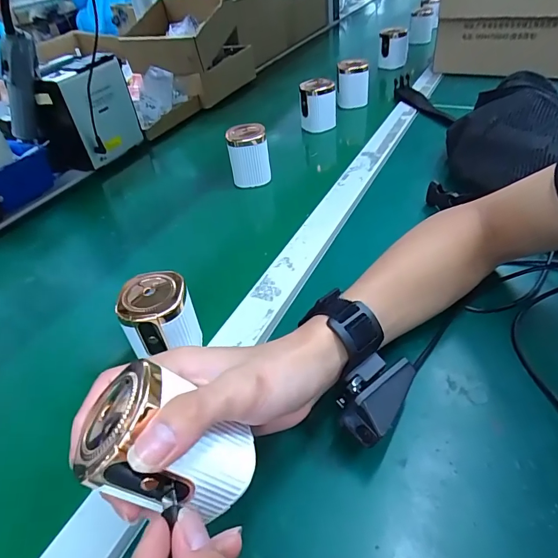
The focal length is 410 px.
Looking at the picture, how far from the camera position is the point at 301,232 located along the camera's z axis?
0.47 meters

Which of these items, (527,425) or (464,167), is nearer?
(527,425)

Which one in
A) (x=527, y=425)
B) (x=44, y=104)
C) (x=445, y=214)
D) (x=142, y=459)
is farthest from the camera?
(x=44, y=104)

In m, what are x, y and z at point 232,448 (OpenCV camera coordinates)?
(-0.024, 0.085, 0.206)

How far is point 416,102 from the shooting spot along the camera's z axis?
70.5 centimetres

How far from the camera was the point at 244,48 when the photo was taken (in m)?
0.91

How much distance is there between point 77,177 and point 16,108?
0.418 feet

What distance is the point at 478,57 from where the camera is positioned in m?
0.77

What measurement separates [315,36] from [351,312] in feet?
3.94

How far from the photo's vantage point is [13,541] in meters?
0.57

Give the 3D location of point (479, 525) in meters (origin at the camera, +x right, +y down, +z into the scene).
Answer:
(0.122, 0.149, 0.255)

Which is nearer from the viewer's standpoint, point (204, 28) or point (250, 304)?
point (250, 304)

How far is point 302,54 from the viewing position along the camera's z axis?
112.7cm

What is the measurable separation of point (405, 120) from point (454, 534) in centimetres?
60.5

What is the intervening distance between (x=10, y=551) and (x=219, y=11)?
959 mm

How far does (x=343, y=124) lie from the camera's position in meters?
0.77

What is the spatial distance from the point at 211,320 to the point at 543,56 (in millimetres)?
795

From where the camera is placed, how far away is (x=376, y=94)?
0.91 metres

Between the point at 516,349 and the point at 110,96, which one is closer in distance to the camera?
the point at 516,349

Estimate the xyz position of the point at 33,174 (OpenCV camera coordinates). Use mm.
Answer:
(-363, -155, 587)

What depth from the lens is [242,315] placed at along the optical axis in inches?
15.13

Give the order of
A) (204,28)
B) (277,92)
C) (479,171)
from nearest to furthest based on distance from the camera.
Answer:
(479,171), (204,28), (277,92)

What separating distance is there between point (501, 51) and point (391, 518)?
82.9 centimetres
